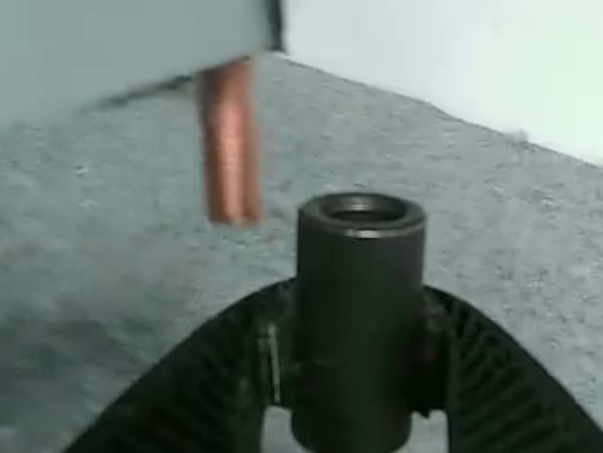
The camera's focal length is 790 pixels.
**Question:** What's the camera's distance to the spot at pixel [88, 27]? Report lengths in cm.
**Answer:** The camera is 9.2 cm from the spot at pixel [88, 27].

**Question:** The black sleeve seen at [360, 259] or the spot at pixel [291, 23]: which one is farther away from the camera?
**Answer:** The spot at pixel [291, 23] is further.

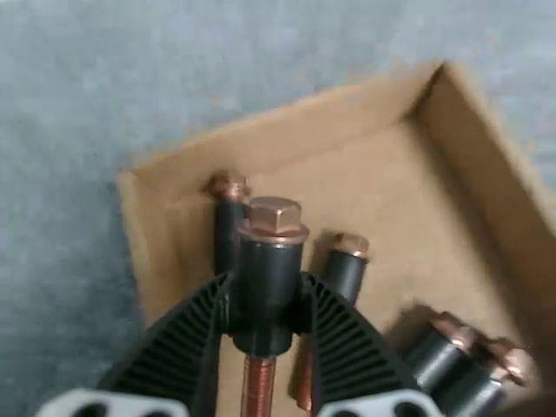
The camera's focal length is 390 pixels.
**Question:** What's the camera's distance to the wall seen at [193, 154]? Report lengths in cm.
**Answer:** The camera is 17.2 cm from the wall seen at [193, 154].

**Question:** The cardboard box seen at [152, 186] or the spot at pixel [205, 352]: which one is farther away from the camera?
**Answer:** The cardboard box seen at [152, 186] is further.

